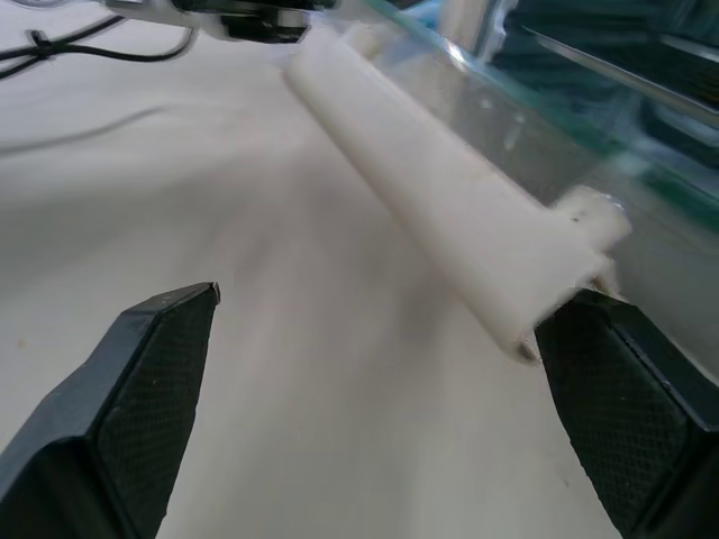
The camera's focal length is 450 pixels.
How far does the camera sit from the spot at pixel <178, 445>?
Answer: Somewhere near 7.5 cm.
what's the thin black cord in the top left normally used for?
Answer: it looks like a cable, which normally carries power or signals to a device.
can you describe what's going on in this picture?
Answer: two black gripper fingers reach in from the bottom corners, and a pale bar-shaped piece sits near the right one, beside a clear panel with a greenish edge. there's a black cord and part of a grey and black device at the top left. the background at the top right is dark and blurry.
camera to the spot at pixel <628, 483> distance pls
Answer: 6.6 cm.
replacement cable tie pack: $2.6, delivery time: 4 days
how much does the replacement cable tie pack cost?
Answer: the replacement cable tie pack costs $2.6.
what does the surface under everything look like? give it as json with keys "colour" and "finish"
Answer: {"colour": "off-white", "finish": "plain and smooth-looking"}
